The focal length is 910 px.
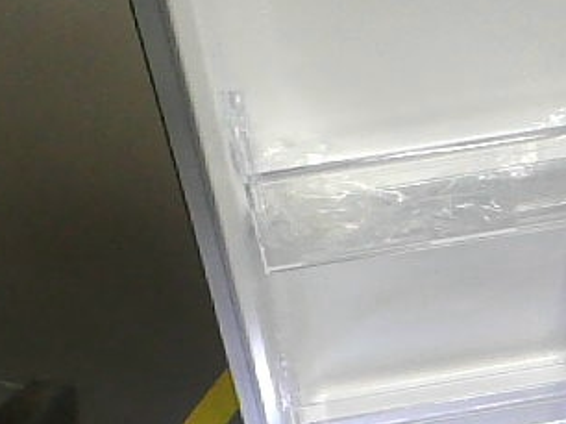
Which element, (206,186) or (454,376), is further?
(454,376)

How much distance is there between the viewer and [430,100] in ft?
1.94

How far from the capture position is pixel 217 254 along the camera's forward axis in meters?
0.64

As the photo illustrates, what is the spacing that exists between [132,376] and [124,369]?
0.02m

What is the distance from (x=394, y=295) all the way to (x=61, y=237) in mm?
1005

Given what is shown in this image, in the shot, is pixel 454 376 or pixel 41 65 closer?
pixel 454 376

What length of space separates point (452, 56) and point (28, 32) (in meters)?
1.68

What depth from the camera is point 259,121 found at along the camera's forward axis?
0.58 meters

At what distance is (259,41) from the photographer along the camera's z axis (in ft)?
1.78

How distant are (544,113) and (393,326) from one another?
0.24 m

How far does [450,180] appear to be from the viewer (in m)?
0.58

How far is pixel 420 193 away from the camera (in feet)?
1.90

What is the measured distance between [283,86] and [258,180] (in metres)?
0.07

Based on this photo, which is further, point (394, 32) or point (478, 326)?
point (478, 326)

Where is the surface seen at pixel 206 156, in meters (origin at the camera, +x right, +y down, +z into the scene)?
(-0.045, -0.033, 0.552)

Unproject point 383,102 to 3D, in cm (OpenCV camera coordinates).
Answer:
(6.5, -7.0, 58.7)

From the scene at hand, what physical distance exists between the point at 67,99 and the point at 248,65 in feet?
4.60

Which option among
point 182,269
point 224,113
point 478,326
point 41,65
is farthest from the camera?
point 41,65

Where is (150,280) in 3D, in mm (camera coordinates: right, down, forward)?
(-216, 114, 1517)

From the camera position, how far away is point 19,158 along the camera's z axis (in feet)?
5.83

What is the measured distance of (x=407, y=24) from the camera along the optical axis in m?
0.55

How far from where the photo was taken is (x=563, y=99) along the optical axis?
0.60 meters

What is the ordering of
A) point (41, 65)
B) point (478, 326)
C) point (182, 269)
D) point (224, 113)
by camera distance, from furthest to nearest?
1. point (41, 65)
2. point (182, 269)
3. point (478, 326)
4. point (224, 113)
